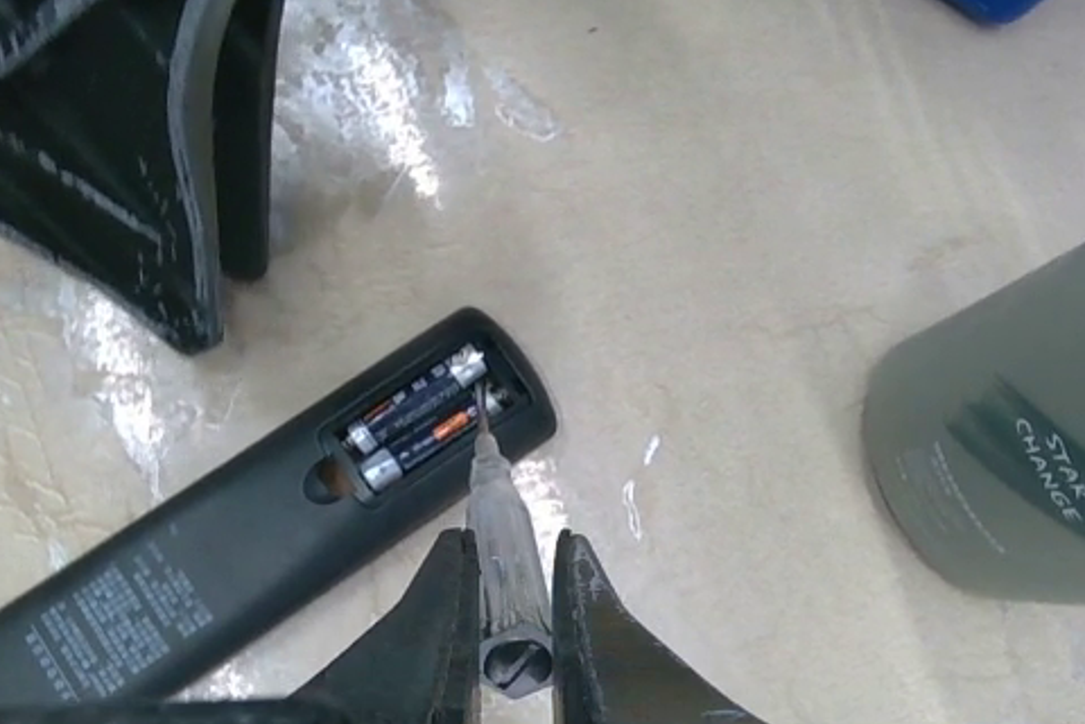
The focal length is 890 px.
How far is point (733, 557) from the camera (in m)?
0.27
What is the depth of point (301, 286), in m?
0.27
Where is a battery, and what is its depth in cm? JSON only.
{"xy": [428, 397], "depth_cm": 24.9}
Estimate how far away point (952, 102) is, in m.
0.29
